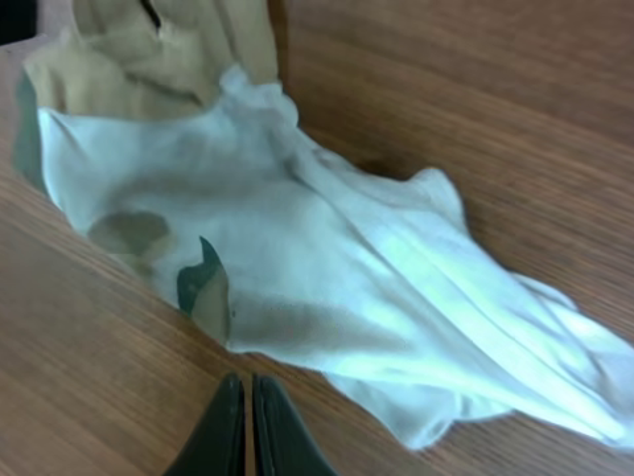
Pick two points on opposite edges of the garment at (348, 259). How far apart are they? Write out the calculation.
Actual size ≈ 8.9 cm
Endpoints: (290, 363), (394, 181)
Size in the image = √((394 − 290)² + (363 − 181)²) = 210 px
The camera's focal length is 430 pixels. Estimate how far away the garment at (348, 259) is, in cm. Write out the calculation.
Depth = focal length × actual size / size in the image = 430 × 8.9 / 210 = 18.2 cm
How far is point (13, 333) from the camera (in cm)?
24.1
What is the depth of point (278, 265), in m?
0.19
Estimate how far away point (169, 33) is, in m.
0.21
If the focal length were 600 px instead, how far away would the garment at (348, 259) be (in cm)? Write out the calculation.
Depth = focal length × actual size / size in the image = 600 × 8.9 / 210 = 25.4 cm
